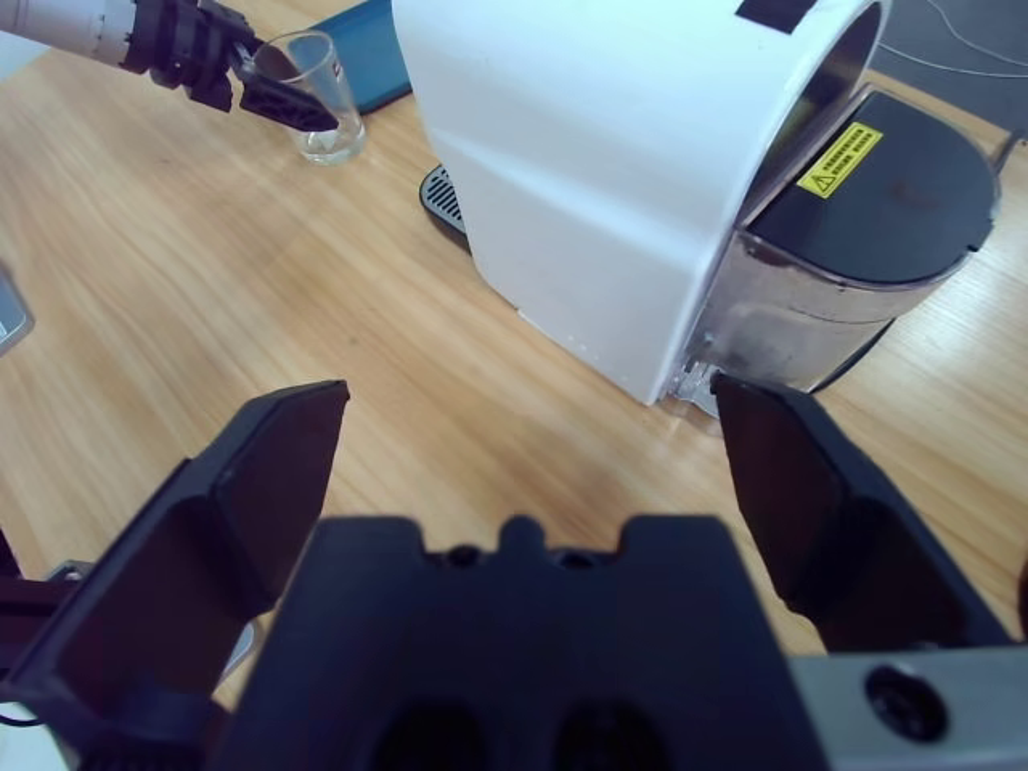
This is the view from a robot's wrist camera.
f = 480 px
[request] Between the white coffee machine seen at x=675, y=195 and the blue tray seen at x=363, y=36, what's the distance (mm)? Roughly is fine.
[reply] 539 mm.
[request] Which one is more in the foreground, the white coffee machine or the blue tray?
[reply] The white coffee machine.
